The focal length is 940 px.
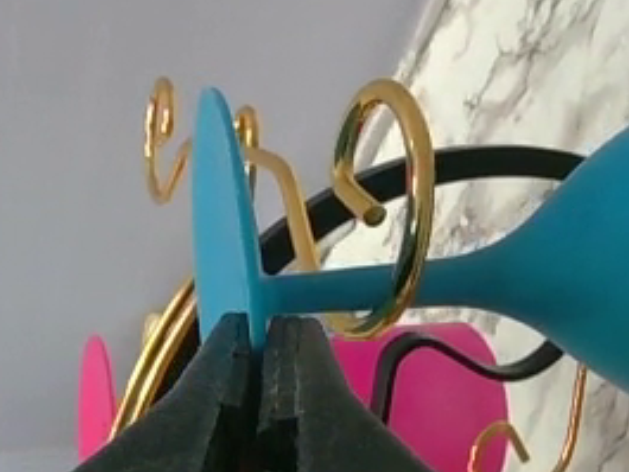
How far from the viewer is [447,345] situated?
297mm

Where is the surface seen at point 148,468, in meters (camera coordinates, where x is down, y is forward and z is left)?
(0.021, 0.085, 0.015)

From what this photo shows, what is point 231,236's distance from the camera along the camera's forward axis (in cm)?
16.2

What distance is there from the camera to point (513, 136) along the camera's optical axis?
1.963ft

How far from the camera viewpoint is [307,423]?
0.096 m

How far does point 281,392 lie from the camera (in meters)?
0.106

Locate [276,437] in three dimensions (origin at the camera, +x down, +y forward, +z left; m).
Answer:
(0.020, 0.094, 0.004)

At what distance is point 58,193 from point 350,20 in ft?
0.968

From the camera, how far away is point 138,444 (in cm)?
9.1

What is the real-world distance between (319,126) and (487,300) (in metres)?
0.652

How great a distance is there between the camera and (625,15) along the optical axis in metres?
0.500

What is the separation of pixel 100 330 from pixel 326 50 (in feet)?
1.346

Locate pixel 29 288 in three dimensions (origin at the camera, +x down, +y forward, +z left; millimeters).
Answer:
(50, 906, 276)

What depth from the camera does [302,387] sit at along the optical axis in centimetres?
10.7

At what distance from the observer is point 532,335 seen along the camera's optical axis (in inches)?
22.38

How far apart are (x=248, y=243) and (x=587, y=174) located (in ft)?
0.225

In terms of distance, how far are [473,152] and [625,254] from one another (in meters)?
0.128
